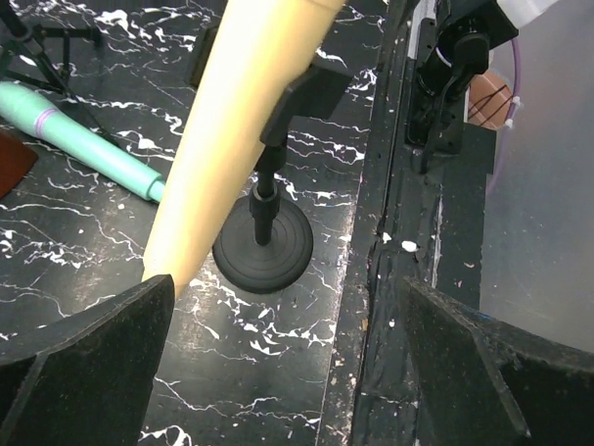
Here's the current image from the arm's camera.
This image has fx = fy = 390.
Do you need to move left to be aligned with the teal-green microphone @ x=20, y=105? yes
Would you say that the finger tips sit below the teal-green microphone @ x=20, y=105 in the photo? yes
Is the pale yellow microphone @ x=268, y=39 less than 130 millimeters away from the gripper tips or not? yes
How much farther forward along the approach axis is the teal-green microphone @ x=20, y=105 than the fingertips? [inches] about 11.1 inches
